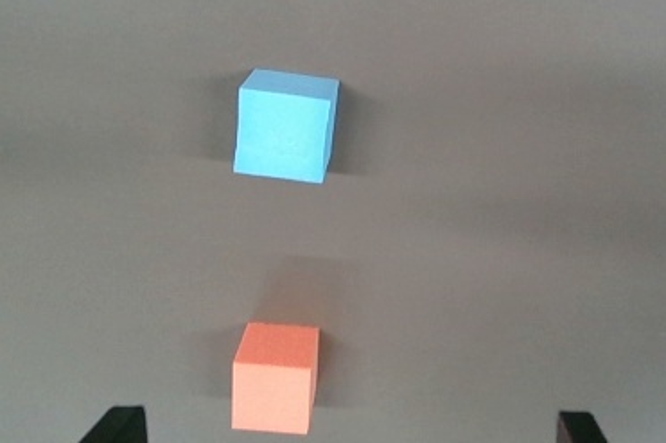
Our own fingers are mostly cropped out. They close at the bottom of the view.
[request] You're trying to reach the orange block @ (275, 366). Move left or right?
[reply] Left.
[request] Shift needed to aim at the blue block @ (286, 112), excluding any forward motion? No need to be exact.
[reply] Left: 64 mm / up: 65 mm.
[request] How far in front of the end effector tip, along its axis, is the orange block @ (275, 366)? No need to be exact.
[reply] 357 mm.
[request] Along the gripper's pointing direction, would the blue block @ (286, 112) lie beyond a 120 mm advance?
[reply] Yep.
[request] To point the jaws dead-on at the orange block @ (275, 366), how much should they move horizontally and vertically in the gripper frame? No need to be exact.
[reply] Left: 85 mm / down: 131 mm.
